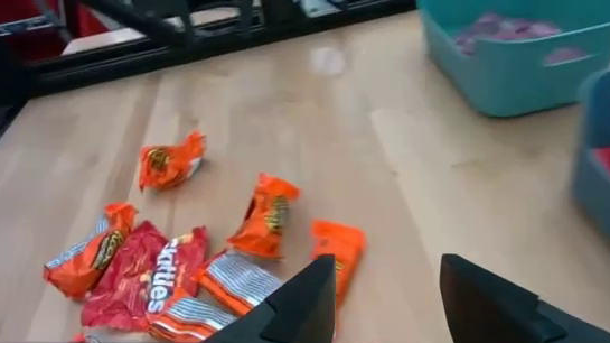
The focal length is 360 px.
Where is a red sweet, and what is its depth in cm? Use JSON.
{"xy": [115, 303], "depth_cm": 23.9}
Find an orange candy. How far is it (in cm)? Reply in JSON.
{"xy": [255, 240], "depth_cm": 24.4}
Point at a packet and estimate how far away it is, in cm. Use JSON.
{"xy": [74, 270], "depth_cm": 25.1}
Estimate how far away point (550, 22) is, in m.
0.386
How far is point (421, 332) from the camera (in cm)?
21.4
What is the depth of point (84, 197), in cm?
33.3
